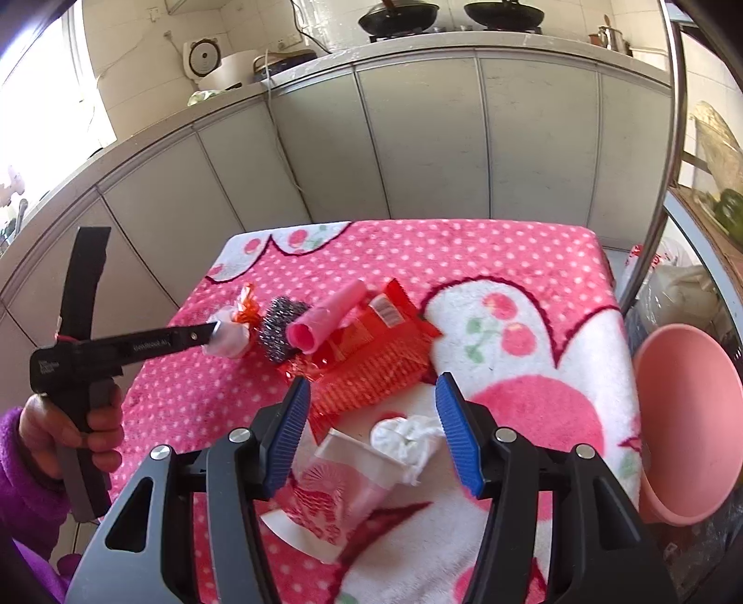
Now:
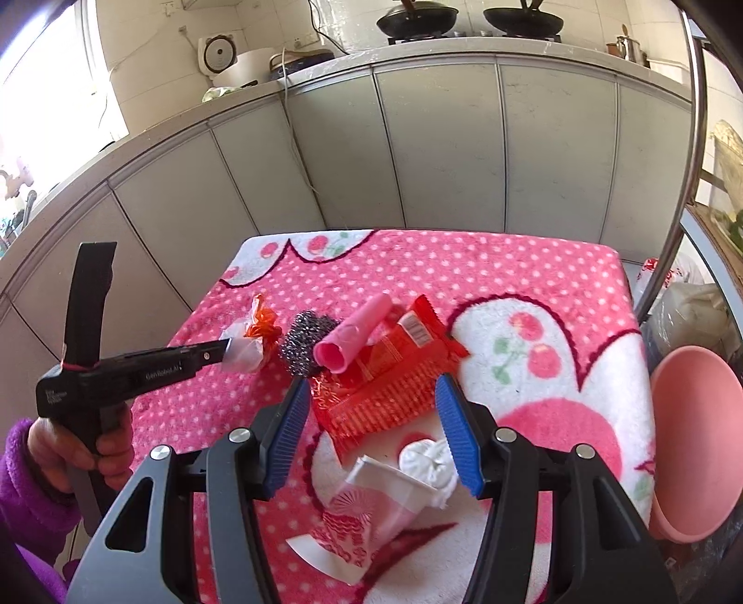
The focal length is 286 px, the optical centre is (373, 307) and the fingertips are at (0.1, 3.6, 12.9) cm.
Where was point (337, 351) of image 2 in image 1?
[307, 331]
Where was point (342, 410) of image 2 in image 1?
[315, 390]
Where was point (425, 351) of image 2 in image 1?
[395, 331]
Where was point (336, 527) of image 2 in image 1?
[308, 502]
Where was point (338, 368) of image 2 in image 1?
[309, 348]
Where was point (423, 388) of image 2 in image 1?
[395, 368]
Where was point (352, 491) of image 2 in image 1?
[322, 466]
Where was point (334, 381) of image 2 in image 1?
[308, 362]
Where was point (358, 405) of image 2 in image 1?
[331, 385]
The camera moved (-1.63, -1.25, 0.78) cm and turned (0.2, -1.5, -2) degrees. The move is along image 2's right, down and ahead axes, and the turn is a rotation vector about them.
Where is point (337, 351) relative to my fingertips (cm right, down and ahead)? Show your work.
Match in image 1: (307, 331)
Lens distortion: too large to triangulate
Depth by eye ≈ 18.6 cm
Right of the camera = (x - centre x) * depth / focal length = (337 - 373) * 18.6 / 286 = -2.3 cm
Down from the camera = (y - centre y) * depth / focal length = (351 - 307) * 18.6 / 286 = 2.9 cm
Offset = (right, down, depth) - fingertips = (-2.3, 2.9, 18.6) - (0.1, 3.6, 12.9) = (-2.4, -0.7, 5.7) cm
Is that point where the fingertips would close? no
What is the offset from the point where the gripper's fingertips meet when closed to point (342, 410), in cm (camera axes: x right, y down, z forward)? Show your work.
Match in image 1: (315, 390)
Lens distortion: small
Corrected for the turn = (315, 390) rotated by (-0.2, 1.5, 2) degrees = (320, 389)
Shift in x = 320 - 342 = -22 px
Pixels from centre = 320 - 373 = -53 px
Depth = (focal length * move right - pixels from centre * move ahead) / shift = (286 * (-1.63) - (-53) * 0.78) / (-22) = (-466.18 - (-41.34)) / (-22) = -424.84 / (-22) = 19.3 cm
Right of the camera ≈ -2.2 cm
Down from the camera ≈ 7.3 cm
Offset = (right, down, depth) - fingertips = (-2.2, 7.3, 19.3) - (0.1, 3.6, 12.9) = (-2.3, 3.7, 6.4) cm
Is that point where the fingertips would close? no
